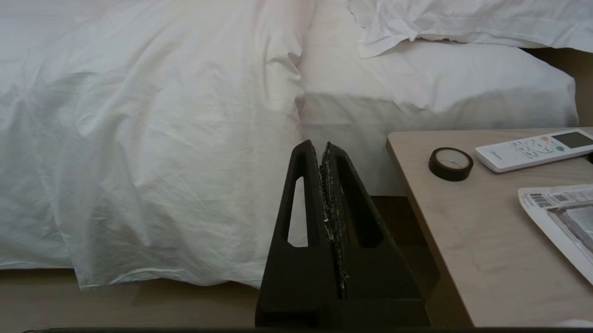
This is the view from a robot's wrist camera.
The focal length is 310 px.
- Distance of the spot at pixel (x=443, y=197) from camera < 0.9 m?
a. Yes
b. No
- a
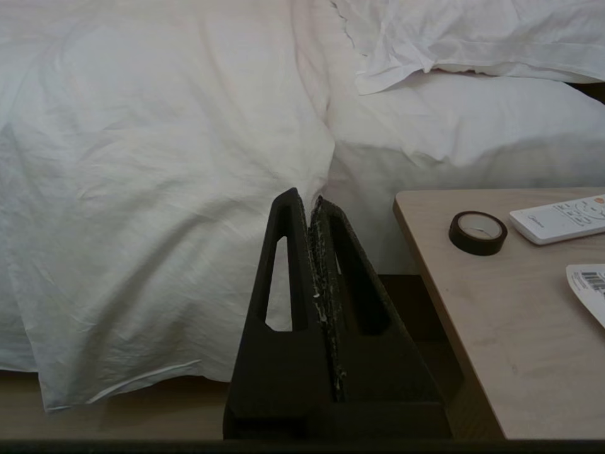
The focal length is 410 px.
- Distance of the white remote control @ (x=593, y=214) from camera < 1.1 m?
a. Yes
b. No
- a
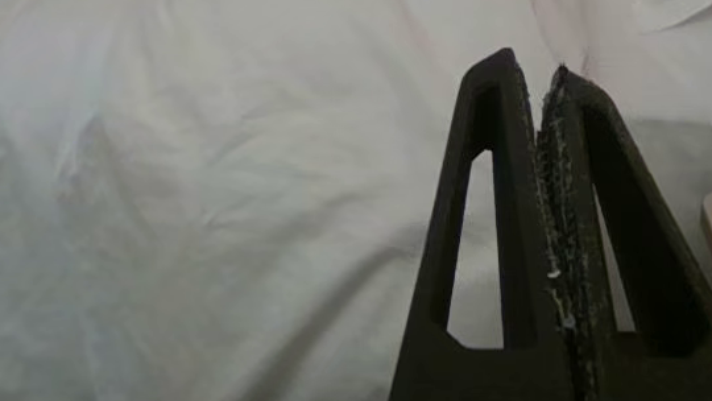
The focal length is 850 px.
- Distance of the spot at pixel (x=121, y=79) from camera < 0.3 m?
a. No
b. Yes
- a
